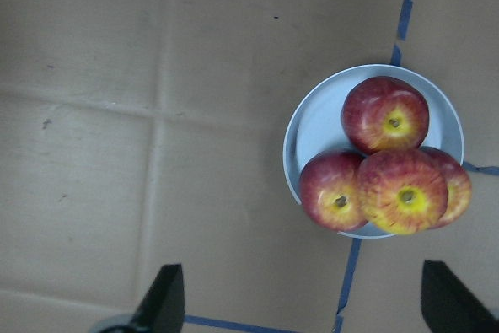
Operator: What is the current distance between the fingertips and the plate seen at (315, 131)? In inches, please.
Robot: 10.2
